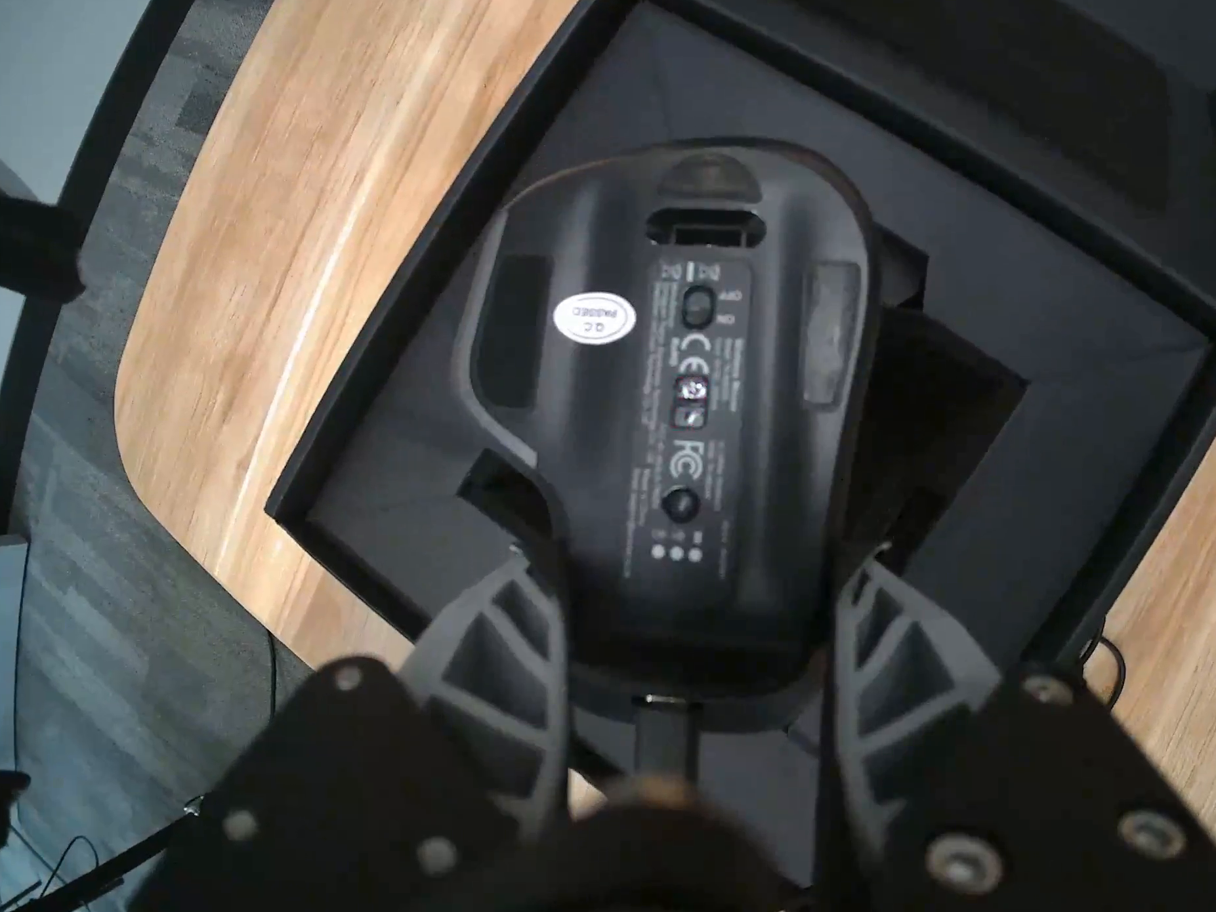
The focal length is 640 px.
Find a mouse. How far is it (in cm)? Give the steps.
Pixel: (663, 385)
Edge pixels: (658, 146), (671, 688)
Apparent size = sqrt((671 - 658)^2 + (688 - 146)^2) = 542 px
Physical size ≈ 9.7 cm
Distance from the camera = focal length * physical size / apparent size = 640 * 9.7 / 542 = 11.5 cm
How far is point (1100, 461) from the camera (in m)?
0.171
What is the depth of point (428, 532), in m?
0.196
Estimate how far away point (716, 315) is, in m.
0.113
